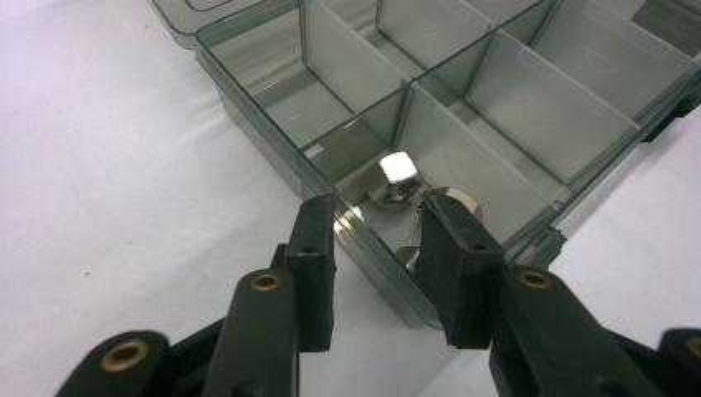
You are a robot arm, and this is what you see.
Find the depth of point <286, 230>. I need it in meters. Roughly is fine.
It's about 0.14 meters away.
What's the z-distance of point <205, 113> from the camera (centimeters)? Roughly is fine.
17 centimeters, roughly.
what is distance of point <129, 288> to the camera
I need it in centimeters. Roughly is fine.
13 centimeters from the camera.
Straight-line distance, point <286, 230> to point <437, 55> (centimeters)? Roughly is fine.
Just about 11 centimeters.
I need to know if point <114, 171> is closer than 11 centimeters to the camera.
No.
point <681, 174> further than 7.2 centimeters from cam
Yes.
